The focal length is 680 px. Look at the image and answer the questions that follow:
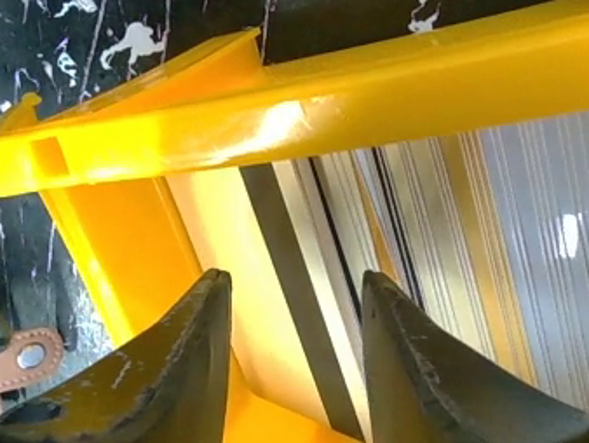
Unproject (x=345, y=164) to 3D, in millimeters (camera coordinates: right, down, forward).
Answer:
(11, -12, 147)

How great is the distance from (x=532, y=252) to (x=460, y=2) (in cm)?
5.7

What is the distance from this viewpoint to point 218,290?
0.13 m

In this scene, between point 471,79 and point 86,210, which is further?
point 86,210

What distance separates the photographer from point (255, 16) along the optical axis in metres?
0.17

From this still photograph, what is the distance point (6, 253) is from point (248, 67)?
132mm

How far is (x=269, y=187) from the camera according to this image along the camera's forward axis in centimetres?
15.6

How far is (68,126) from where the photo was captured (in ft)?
0.35

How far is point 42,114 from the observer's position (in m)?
0.21

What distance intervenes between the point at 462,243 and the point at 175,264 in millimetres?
76

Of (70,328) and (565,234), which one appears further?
(70,328)

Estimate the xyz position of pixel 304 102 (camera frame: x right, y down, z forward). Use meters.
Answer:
(0.001, -0.016, 0.088)

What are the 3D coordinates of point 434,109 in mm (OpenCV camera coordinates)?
(17, -14, 83)

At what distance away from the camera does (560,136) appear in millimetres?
132

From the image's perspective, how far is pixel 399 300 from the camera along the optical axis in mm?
121

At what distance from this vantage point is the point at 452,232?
149 mm

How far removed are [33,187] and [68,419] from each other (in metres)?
0.05

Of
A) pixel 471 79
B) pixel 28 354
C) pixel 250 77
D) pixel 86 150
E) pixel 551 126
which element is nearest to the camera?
pixel 471 79

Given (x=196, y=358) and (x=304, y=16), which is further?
(x=304, y=16)

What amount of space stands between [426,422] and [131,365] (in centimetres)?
4.1

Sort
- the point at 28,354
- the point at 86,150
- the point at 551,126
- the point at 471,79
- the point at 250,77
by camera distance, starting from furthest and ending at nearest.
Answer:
the point at 28,354 > the point at 250,77 > the point at 551,126 > the point at 86,150 > the point at 471,79

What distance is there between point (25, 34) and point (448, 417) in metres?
0.17

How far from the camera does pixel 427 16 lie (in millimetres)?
155
